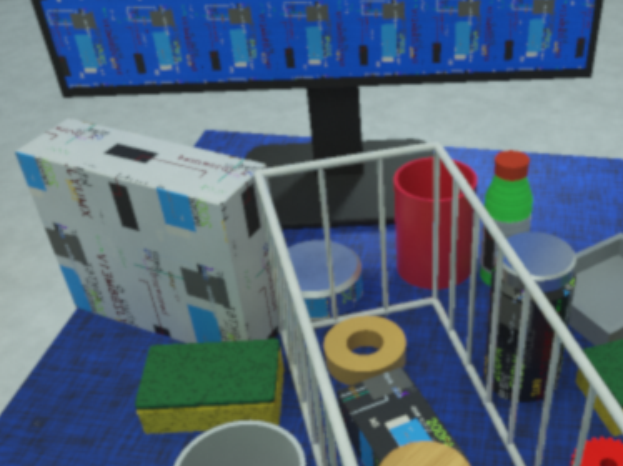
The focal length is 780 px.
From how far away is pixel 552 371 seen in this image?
0.459 meters

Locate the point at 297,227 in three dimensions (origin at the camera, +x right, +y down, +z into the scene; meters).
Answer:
(-0.013, -0.005, 0.833)

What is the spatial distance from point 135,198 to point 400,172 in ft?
0.782

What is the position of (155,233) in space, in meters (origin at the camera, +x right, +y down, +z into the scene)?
(-0.120, 0.002, 0.640)

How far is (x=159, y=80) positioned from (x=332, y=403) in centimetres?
51.6

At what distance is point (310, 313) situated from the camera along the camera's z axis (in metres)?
0.705

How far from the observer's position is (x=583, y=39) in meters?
0.789

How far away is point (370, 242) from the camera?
2.652 ft

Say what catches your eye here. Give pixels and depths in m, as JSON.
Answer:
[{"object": "sponge", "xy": [210, 385], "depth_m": 0.613}, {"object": "bottle", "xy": [507, 205], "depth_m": 0.678}]

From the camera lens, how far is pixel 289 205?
858 mm

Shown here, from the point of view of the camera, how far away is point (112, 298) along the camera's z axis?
2.373 ft

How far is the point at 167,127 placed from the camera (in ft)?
8.551

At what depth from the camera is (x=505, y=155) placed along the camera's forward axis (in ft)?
2.227
